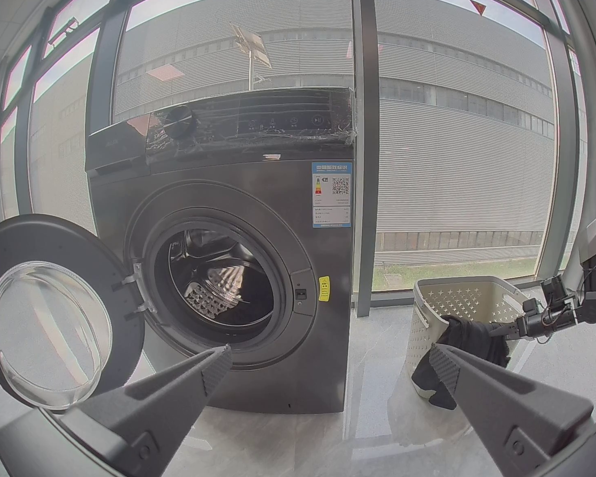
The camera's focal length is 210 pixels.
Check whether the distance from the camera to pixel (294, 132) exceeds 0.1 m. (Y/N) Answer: Y
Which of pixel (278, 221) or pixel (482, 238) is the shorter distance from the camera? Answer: Pixel (278, 221) is closer to the camera.
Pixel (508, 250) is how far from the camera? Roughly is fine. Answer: Roughly 0.98 m.
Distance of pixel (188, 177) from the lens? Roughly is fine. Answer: Maybe 0.36 m.
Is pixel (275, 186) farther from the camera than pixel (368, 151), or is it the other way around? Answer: Pixel (368, 151) is further.
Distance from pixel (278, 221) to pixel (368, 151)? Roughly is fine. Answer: 0.62 m
